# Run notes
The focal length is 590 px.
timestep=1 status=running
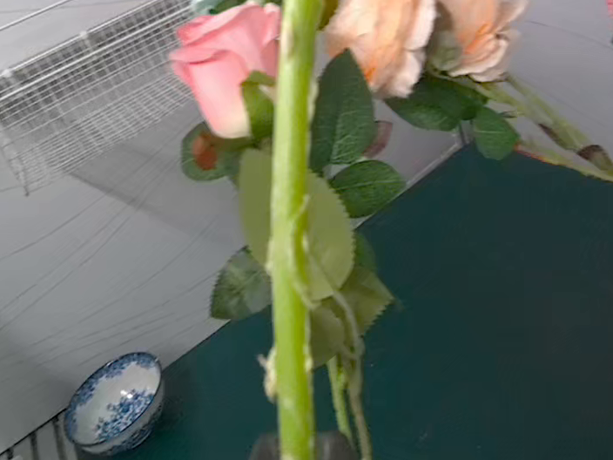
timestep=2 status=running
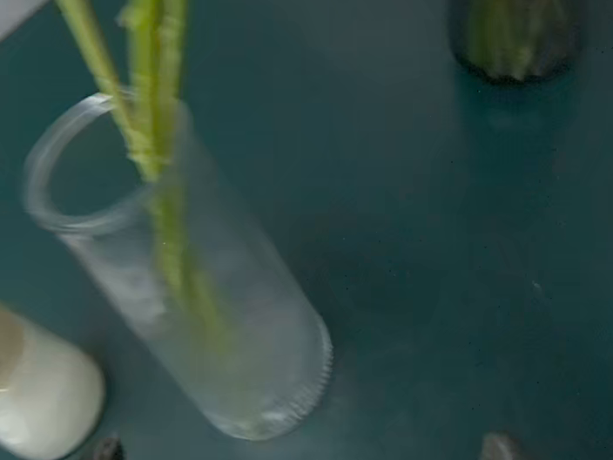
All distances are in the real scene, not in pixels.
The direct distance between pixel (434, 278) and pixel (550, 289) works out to 2.7 inches.
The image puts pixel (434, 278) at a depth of 15.0 inches.
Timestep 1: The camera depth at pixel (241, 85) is 9.3 inches.
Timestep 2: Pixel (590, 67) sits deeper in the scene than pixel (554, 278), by 2.7 inches.
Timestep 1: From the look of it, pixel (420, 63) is 11.3 inches from the camera.
